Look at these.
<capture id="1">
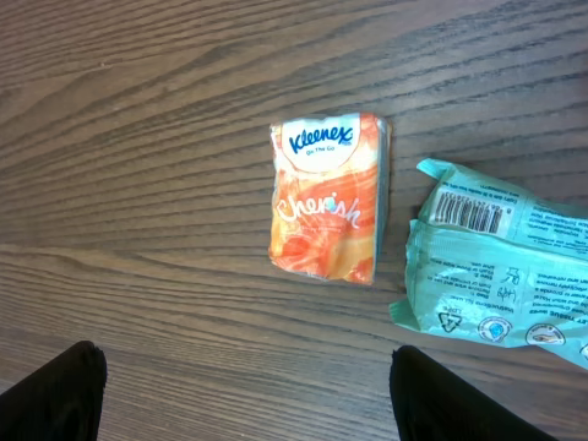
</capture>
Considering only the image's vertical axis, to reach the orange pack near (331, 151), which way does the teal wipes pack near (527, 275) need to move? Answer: up
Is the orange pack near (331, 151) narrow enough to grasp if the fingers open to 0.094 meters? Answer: Yes.
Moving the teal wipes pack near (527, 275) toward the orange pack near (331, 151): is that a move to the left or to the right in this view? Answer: left
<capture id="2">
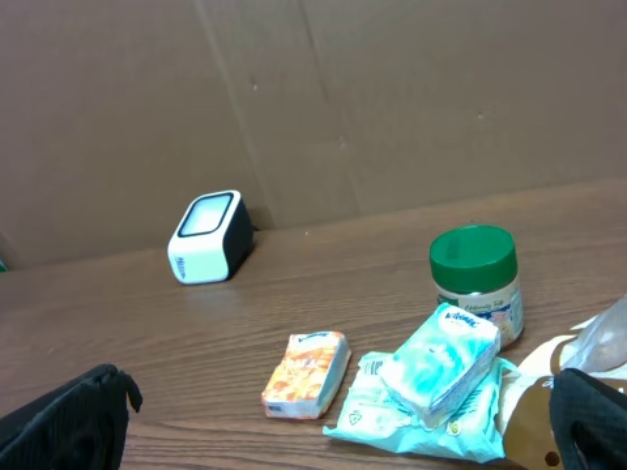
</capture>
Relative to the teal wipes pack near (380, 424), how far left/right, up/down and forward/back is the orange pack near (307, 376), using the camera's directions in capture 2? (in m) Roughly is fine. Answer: 0.05 to the left / 0.01 up / 0.05 forward
